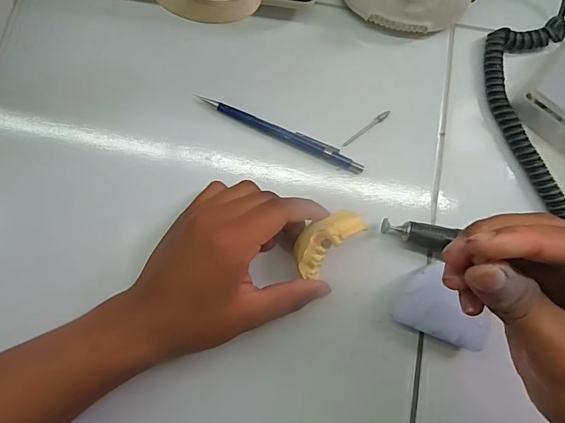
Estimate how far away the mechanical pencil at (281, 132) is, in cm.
32.4
